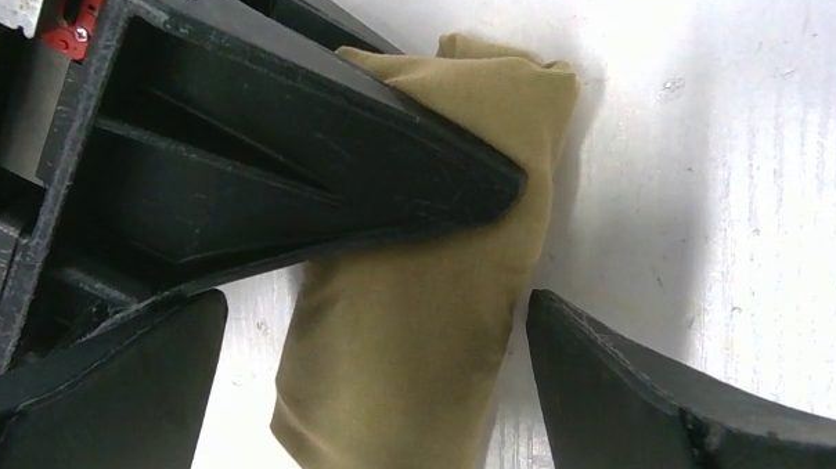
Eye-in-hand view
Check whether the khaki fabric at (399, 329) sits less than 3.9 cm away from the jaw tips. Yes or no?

Yes

